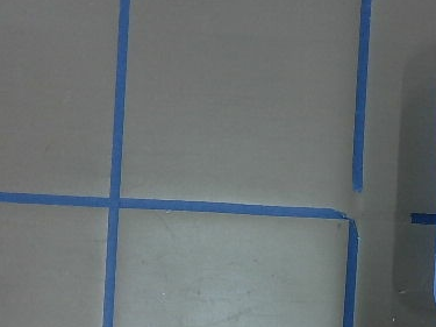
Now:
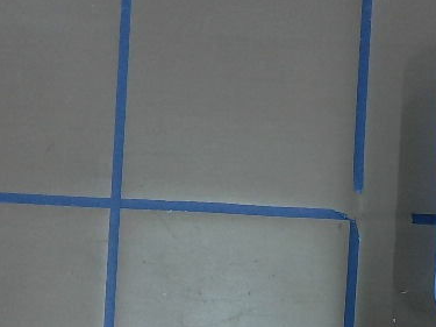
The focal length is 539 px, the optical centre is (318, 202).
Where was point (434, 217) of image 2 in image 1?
[433, 216]
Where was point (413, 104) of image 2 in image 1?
[412, 103]
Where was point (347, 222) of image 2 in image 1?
[346, 222]
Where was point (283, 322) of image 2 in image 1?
[282, 322]
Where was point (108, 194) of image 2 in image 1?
[107, 194]
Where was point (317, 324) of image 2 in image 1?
[317, 323]
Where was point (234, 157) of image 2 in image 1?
[233, 157]
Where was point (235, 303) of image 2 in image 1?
[234, 302]
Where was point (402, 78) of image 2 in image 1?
[402, 77]
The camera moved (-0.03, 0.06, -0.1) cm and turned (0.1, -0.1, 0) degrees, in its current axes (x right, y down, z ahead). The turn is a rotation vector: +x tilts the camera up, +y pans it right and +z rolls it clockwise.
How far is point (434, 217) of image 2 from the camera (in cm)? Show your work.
In image 1: (433, 216)
Lens distortion: small
Without the rotation = (433, 216) rotated by (-0.1, 0.1, 0) degrees = (434, 217)
Shift in x = 434 - 434 = 0 px, too small to triangulate
Depth by eye ≈ 54.0 cm
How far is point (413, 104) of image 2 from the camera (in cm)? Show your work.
In image 1: (412, 103)
Lens distortion: small
Without the rotation = (412, 103) rotated by (-0.1, 0.1, 0) degrees = (413, 104)
Shift in x = 413 - 413 = 0 px, too small to triangulate
Depth by eye ≈ 54.0 cm
